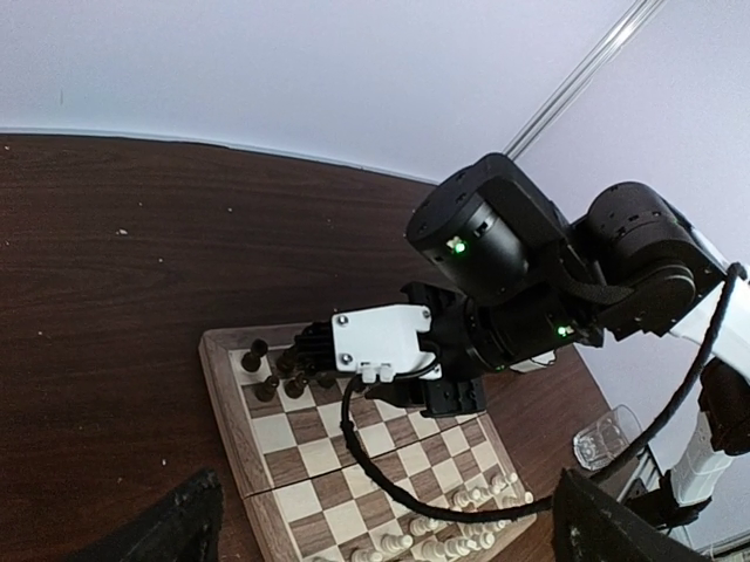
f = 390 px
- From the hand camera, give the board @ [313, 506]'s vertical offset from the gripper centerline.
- down 17.6cm
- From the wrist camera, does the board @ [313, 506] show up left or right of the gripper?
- left
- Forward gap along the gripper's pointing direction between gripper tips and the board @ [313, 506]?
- 11.5cm
